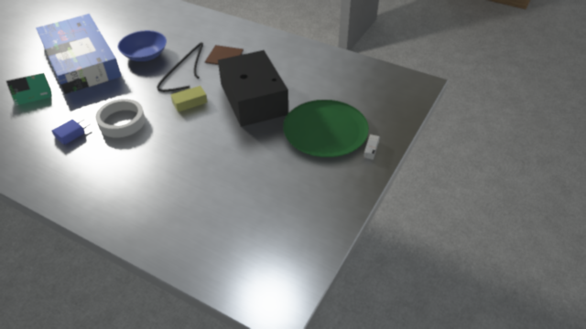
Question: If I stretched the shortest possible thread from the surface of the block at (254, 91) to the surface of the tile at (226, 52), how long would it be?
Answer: 5.2 cm

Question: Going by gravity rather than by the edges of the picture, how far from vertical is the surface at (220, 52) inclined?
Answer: 90 degrees

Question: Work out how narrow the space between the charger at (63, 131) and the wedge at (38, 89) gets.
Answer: 11.7 cm

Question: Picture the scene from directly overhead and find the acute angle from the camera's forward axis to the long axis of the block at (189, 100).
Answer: 62 degrees

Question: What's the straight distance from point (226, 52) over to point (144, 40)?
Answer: 20.7 cm

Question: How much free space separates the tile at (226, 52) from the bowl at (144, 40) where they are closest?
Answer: 9.9 cm

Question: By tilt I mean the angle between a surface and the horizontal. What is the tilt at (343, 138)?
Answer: 0 degrees

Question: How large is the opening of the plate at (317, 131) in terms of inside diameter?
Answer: 16.8 cm

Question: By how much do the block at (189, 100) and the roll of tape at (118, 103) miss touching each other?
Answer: 6.4 cm

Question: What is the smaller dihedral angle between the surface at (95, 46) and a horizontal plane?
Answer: 0 degrees

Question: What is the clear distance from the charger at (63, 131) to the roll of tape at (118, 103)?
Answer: 1.2 cm

